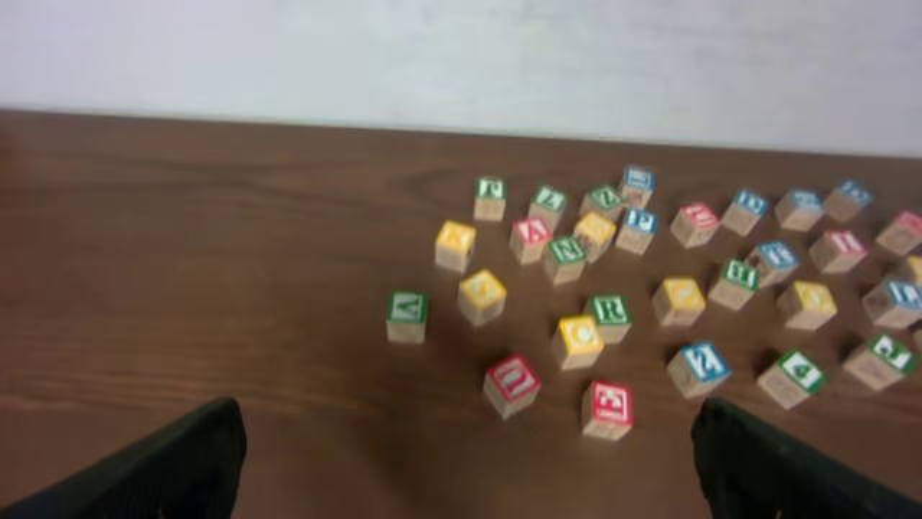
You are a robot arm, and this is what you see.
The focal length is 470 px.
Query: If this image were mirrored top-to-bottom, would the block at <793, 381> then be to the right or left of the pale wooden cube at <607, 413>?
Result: right
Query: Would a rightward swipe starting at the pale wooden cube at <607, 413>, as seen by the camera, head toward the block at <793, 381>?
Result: yes
